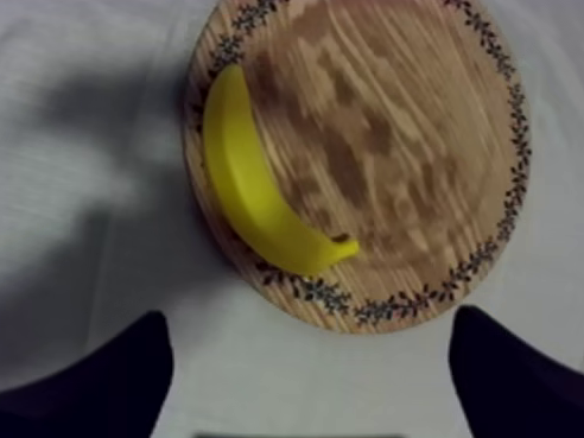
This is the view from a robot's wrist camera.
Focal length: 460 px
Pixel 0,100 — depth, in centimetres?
23.0cm
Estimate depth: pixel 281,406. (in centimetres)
31.9cm
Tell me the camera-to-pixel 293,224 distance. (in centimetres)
26.7cm
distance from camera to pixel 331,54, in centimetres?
30.6cm
